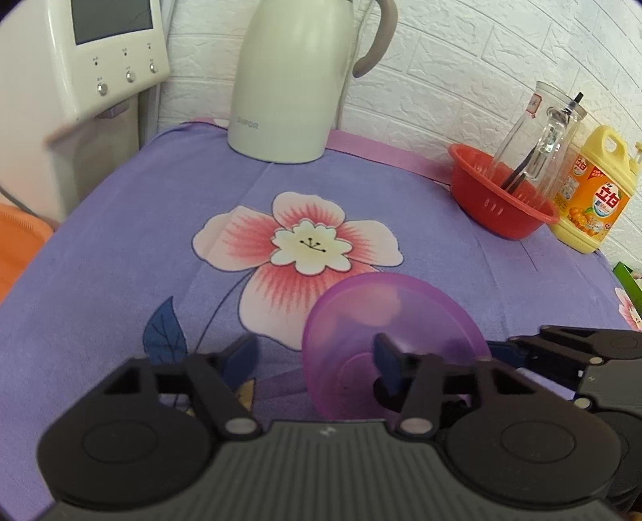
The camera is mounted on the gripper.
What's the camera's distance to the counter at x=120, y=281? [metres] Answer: 0.159
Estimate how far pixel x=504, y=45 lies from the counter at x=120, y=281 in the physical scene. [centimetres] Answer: 54.7
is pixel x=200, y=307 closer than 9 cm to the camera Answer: No.
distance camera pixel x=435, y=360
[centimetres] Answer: 9.6
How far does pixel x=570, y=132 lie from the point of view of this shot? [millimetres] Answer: 265
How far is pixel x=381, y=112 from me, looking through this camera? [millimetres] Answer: 406
